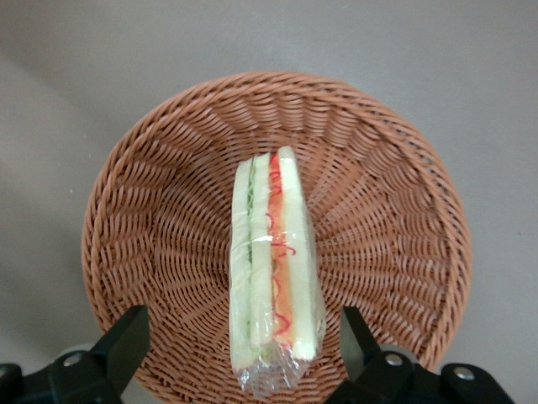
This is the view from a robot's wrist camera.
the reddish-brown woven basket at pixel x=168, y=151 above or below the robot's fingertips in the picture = above
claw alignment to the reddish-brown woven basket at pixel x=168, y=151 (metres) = left by 0.068, then up by 0.079
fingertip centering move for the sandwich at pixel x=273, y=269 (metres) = right by 0.014, then up by 0.009
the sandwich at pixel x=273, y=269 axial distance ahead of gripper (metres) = 0.034
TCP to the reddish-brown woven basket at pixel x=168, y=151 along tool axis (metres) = 0.106
